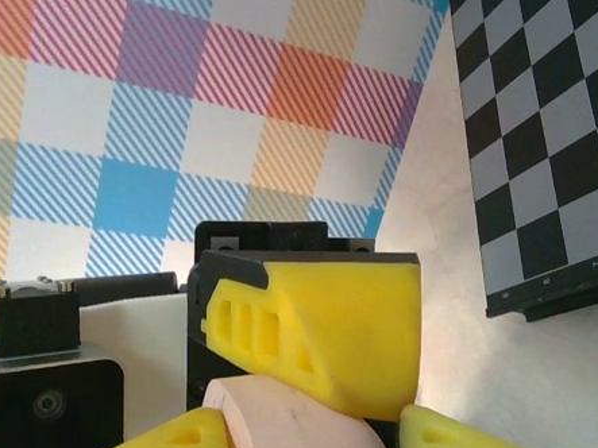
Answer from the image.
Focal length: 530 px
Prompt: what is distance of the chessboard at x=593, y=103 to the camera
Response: 13.5 inches

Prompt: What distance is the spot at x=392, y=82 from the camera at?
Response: 26.7 inches

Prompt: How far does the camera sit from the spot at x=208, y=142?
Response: 25.1 inches

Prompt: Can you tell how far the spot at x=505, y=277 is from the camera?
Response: 15.5 inches

